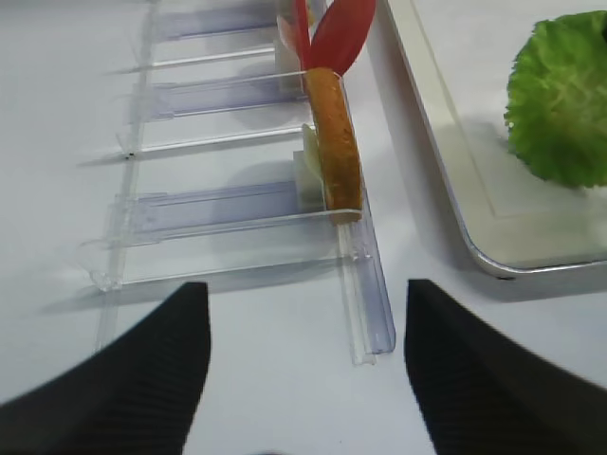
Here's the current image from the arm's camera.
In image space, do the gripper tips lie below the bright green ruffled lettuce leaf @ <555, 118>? Yes
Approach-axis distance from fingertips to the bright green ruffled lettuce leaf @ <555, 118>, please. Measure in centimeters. 22.3 centimeters
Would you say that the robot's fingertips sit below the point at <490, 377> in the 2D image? No
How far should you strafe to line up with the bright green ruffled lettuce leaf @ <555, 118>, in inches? Right by 7.0 inches
